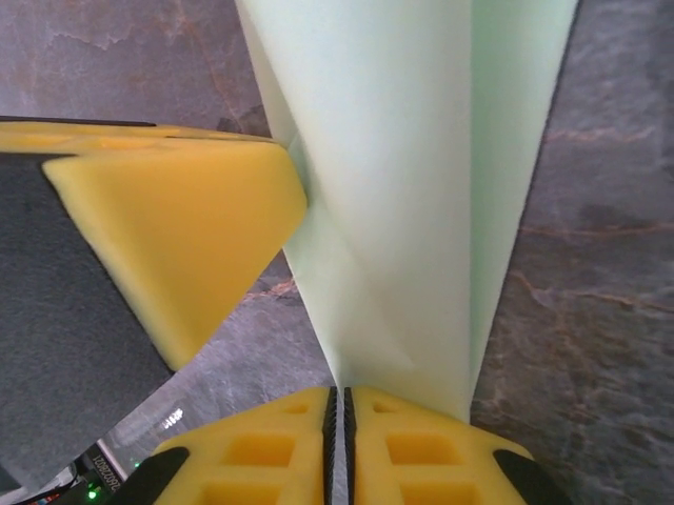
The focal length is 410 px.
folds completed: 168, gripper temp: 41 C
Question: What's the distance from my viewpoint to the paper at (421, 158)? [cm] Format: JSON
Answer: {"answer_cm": 6.3}

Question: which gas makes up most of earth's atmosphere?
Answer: nitrogen

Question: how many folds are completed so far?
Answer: 168 folds

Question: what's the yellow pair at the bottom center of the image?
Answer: gripper fingers

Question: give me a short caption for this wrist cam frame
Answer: Yellow gripper parts around a folded pale green sheet on a dark stone-look surface.

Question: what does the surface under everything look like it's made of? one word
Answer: Stone

